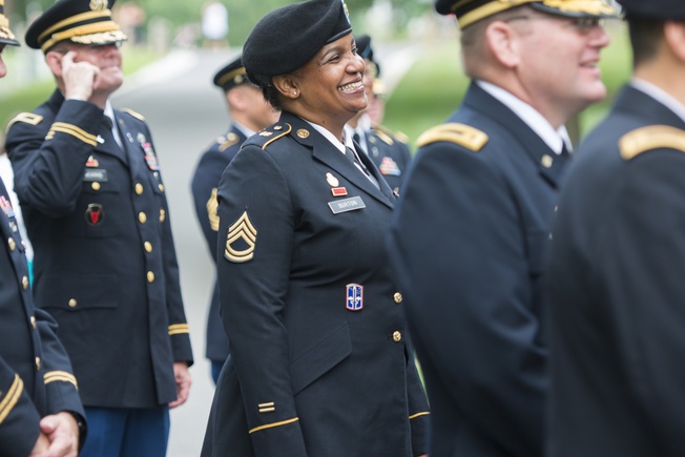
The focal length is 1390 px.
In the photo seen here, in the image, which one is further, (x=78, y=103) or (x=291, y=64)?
(x=78, y=103)

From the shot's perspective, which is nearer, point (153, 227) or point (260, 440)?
point (260, 440)

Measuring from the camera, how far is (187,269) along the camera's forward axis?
13.6 metres

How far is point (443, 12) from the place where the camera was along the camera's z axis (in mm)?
4034

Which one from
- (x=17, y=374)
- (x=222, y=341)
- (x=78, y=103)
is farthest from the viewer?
(x=222, y=341)

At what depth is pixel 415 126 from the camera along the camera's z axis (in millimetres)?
22150

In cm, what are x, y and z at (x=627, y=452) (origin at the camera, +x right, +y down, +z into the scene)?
(57, 45, 285)

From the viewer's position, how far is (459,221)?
11.3 feet

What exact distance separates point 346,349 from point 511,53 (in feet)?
4.20

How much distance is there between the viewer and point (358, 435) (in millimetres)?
4531

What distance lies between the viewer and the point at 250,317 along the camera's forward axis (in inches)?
177

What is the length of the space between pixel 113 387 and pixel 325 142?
1.60 m

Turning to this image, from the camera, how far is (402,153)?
8.16m

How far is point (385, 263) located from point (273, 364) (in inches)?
19.6

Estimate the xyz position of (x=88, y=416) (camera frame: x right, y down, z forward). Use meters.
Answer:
(-1.05, 0.78, 5.75)

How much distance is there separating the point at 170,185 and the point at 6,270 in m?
14.0

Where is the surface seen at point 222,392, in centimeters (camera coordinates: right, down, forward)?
(-41, 56, 478)

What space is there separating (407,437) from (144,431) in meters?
1.65

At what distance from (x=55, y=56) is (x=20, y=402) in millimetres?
2402

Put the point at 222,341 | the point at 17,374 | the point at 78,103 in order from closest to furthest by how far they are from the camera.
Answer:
the point at 17,374, the point at 78,103, the point at 222,341

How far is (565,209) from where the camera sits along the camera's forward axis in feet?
9.58

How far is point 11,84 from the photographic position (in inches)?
1291

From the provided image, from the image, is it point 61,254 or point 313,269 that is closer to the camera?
point 313,269
